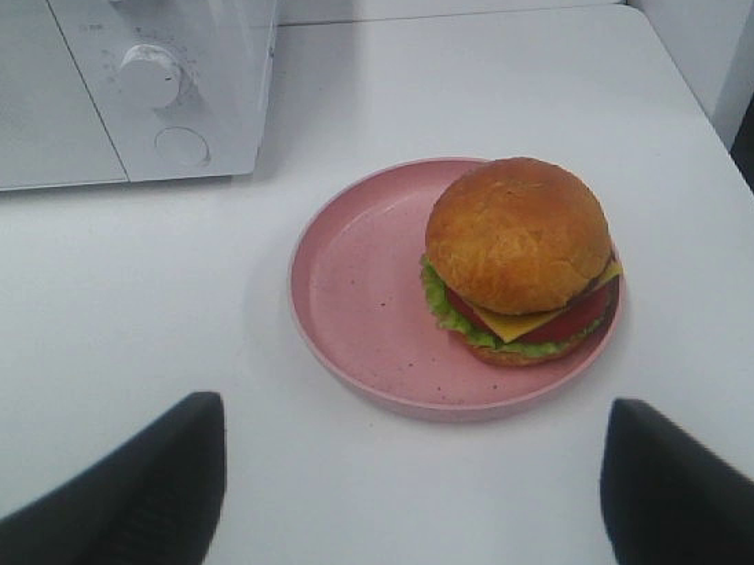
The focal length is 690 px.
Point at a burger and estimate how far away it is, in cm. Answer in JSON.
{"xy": [520, 266], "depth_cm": 33.6}
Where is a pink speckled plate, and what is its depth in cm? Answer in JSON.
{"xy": [365, 320], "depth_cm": 42.9}
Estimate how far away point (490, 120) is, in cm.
56.4
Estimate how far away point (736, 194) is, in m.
0.49
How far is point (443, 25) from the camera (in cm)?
66.5
